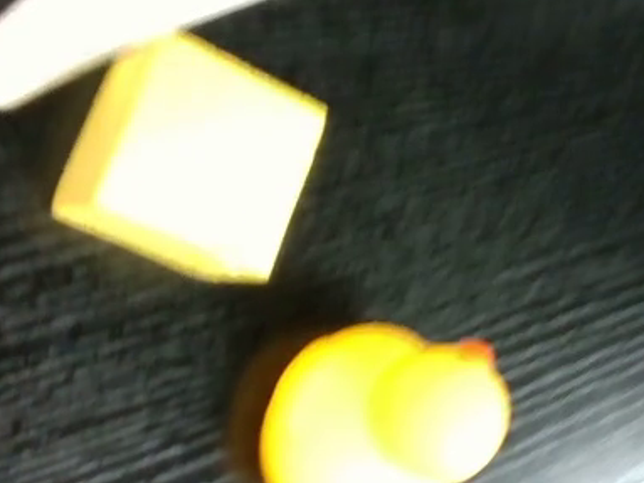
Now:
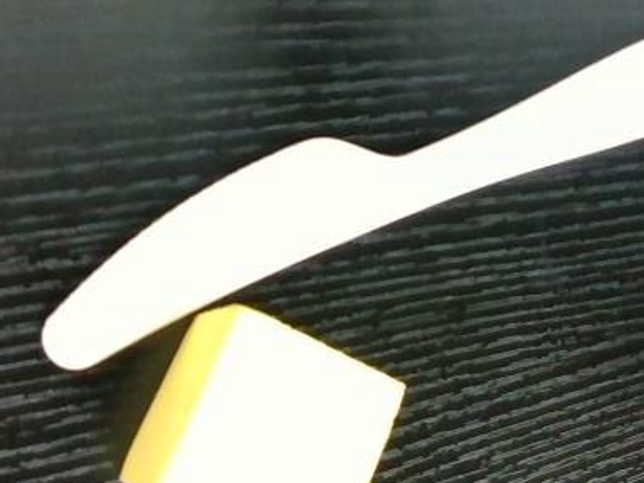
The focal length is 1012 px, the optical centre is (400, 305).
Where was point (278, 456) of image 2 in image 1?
[209, 168]
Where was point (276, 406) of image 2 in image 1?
[204, 120]
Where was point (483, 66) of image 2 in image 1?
out of view
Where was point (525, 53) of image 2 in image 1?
out of view
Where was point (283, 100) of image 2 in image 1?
out of view
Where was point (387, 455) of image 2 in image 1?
[308, 200]
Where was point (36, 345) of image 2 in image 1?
out of view
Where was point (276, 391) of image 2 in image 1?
[204, 105]
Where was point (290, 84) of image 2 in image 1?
out of view
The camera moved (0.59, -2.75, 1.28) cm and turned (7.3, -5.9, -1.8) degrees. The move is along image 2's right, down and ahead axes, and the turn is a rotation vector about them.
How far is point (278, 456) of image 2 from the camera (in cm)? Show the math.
In image 1: (209, 168)
Lens distortion: small
Corrected for the turn = (209, 168) rotated by (-7.3, 5.9, 1.8) degrees = (319, 295)
Parallax in y = 295 - 456 = -161 px
Pixels from centre = 295 - 305 = -10 px
Depth = (focal length * move down - pixels from centre * move ahead) / parallax = (1012 * (-2.75) - (-10) * 1.28) / (-161) = (-2783 - (-12.8)) / (-161) = -2770.2 / (-161) = 17.2 cm
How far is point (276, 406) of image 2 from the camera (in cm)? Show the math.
In image 1: (204, 120)
Lens distortion: small
Corrected for the turn = (204, 120) rotated by (-7.3, 5.9, 1.8) degrees = (316, 248)
Parallax in y = 248 - 406 = -158 px
Pixels from centre = 248 - 305 = -57 px
Depth = (focal length * move down - pixels from centre * move ahead) / parallax = (1012 * (-2.75) - (-57) * 1.28) / (-158) = (-2783 - (-72.96)) / (-158) = -2710.04 / (-158) = 17.2 cm
